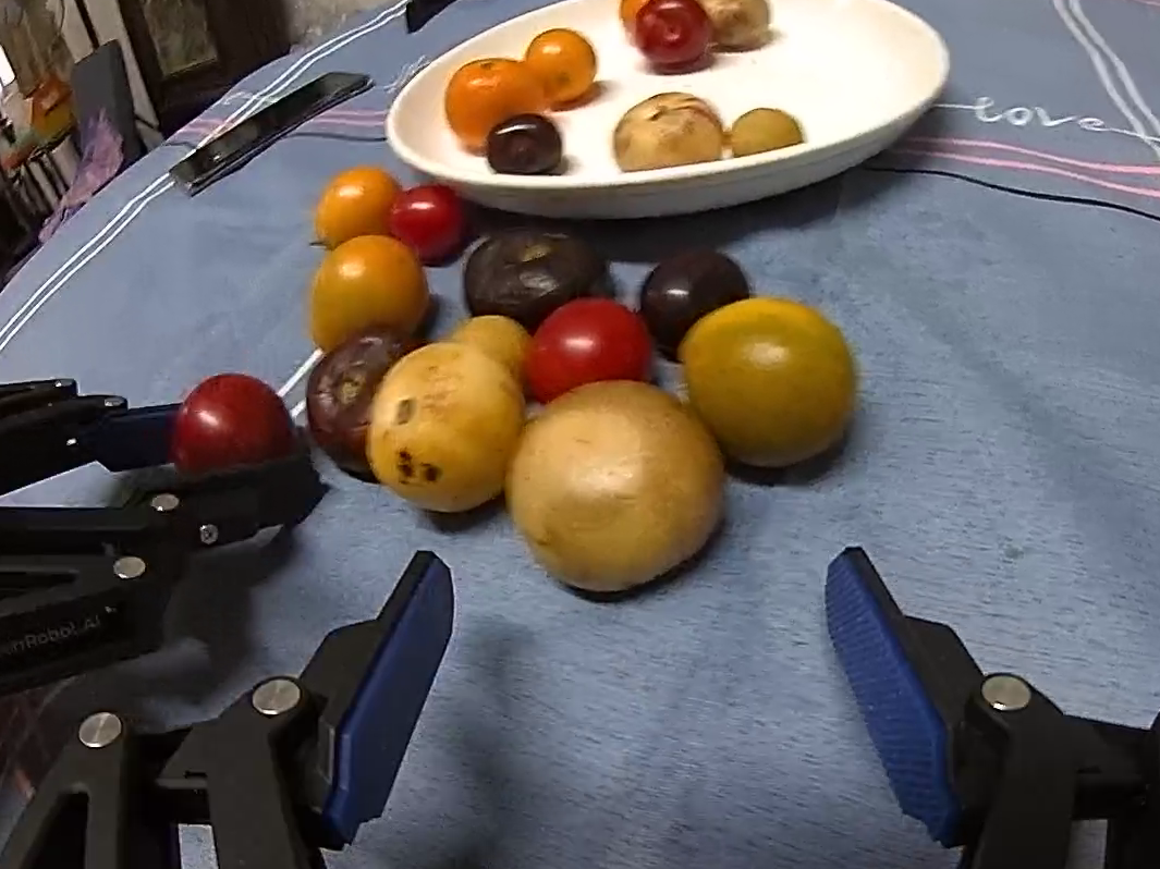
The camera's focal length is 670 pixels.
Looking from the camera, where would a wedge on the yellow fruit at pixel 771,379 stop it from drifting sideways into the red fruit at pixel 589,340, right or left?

left

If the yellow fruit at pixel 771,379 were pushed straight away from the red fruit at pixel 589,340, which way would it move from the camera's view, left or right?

right

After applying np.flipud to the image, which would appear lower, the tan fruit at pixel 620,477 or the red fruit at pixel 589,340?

the red fruit

